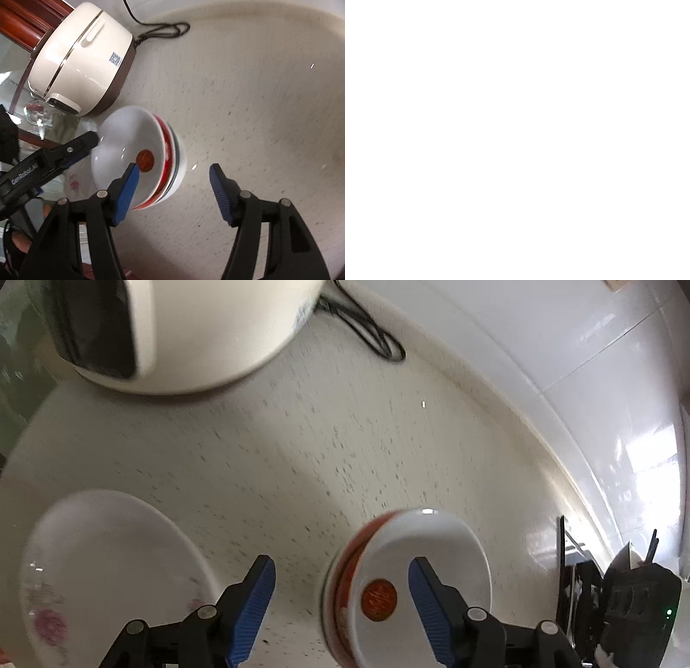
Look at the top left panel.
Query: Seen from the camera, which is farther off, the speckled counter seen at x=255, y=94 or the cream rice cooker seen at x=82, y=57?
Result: The cream rice cooker lies farther out.
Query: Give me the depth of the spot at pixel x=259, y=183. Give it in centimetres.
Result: Looks like 14 centimetres.
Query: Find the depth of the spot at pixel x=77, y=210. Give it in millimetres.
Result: 65 millimetres from the camera.
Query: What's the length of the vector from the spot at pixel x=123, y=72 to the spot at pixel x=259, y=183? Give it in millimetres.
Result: About 329 millimetres.
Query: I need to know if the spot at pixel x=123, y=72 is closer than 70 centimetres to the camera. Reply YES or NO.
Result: YES.
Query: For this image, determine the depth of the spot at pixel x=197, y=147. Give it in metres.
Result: It's roughly 0.19 metres from the lens.
